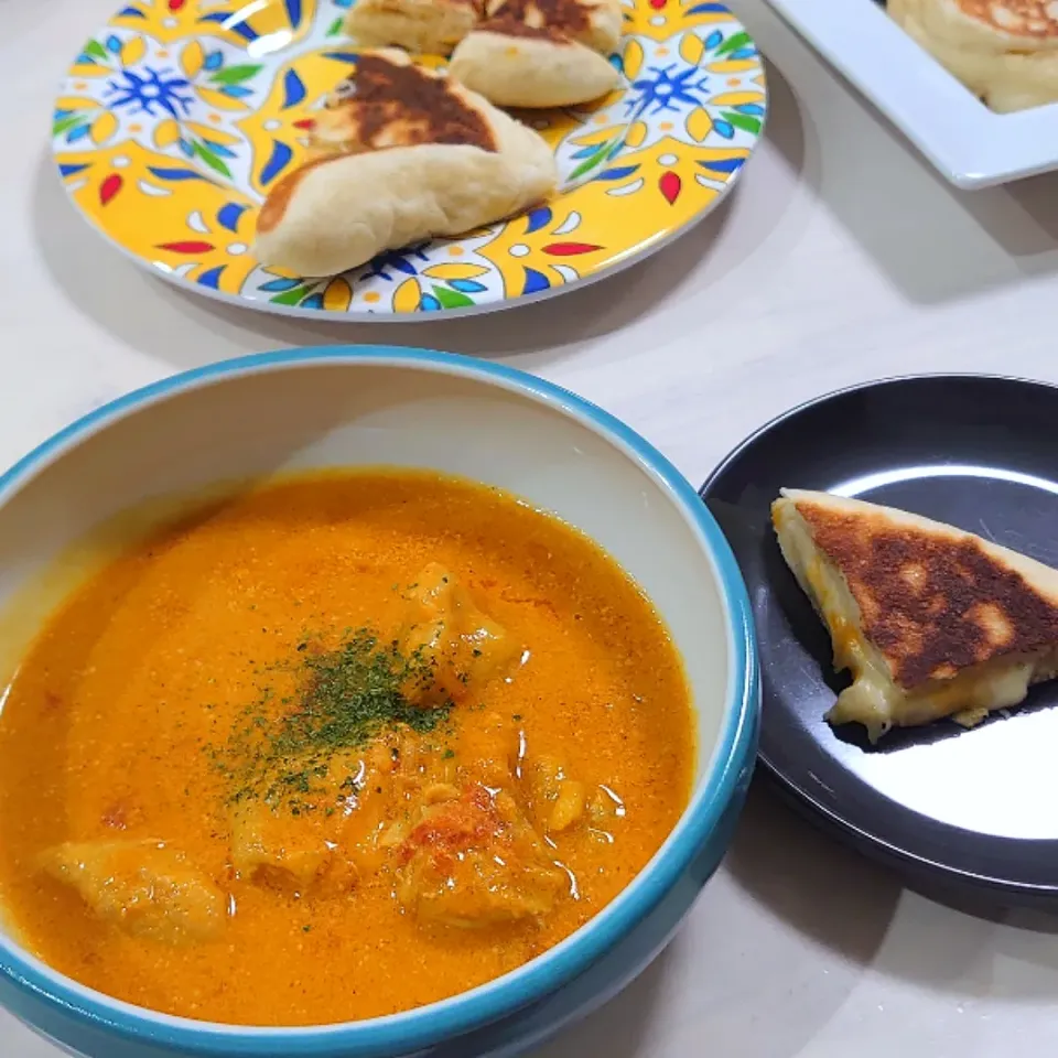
Prompt: Is it the triangular naan slice @ (400, 170) or the green herb garnish @ (327, 718) that's farther from the camera?
Response: The triangular naan slice

Prompt: depth of the surface at (563, 716)
Report lengths in mm.
Response: Approximately 380 mm

Prompt: Is the surface at (675, 133) set back farther from the camera than the surface at (973, 389)?
Response: Yes

Prompt: I'd like the distance from the camera to the surface at (373, 844). Report lengths in mm.
Response: Approximately 363 mm

Prompt: dist the triangular naan slice @ (400, 170) to the green herb garnish @ (327, 718) in mm?
Response: Approximately 197 mm

Prompt: Kindly provide the distance between the surface at (373, 844) and the surface at (563, 716). Report lengths in mm.
Response: Approximately 51 mm

Prompt: how far away is the surface at (675, 133) from the surface at (973, 389)
Report lengths in mm.
Response: Approximately 137 mm

